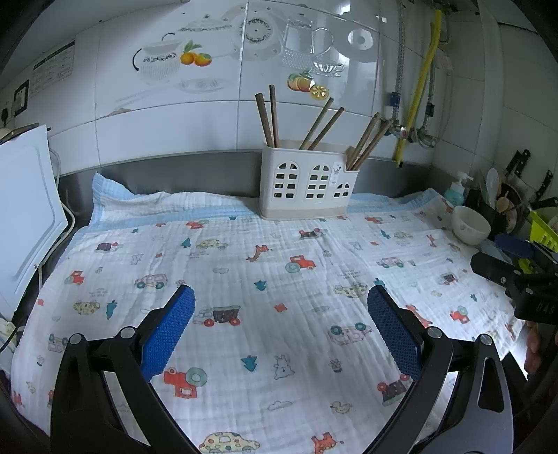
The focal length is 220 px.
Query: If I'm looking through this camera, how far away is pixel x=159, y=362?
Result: 6.1 centimetres.
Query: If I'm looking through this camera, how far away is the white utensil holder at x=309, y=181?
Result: 38.5 centimetres.
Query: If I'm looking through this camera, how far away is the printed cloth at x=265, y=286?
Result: 27.3 centimetres.
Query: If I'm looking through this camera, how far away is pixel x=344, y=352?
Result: 19.7 centimetres.
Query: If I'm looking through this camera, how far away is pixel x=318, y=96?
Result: 41.5 centimetres.
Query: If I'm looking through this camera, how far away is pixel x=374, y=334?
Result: 21.5 centimetres.
